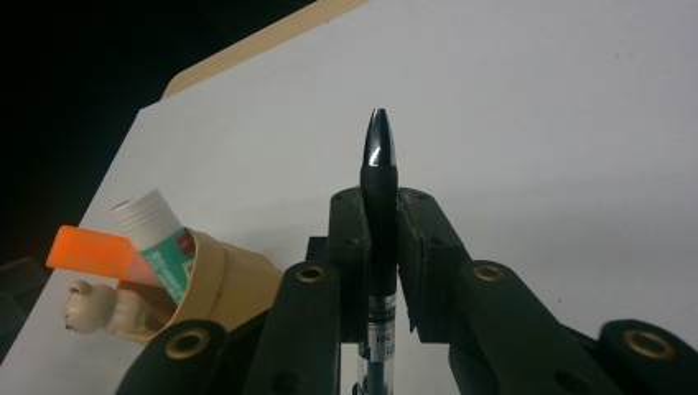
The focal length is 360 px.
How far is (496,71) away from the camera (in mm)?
234

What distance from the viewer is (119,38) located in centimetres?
116.8

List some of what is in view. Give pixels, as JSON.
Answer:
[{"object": "black pen", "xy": [379, 247]}]

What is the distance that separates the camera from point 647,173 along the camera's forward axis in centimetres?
16.1

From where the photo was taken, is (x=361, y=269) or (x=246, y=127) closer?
(x=361, y=269)

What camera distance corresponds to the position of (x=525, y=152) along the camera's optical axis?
0.20m

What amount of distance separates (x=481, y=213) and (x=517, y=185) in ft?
0.08

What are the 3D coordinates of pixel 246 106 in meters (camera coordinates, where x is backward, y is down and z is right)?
(-0.406, -0.103, -0.116)

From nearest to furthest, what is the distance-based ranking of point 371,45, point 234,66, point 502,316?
point 502,316 → point 371,45 → point 234,66

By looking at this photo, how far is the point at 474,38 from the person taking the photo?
0.26 m

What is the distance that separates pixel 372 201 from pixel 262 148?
10.77 inches

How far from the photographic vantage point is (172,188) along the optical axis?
1.355 feet

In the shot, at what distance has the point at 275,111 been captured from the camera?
365 millimetres

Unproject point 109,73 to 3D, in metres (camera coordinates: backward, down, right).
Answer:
(-1.128, -0.393, -0.758)

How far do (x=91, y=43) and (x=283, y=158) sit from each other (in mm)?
1158

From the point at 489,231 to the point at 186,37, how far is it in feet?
5.00

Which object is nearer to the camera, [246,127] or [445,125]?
[445,125]

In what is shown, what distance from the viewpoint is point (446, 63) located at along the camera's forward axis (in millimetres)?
262
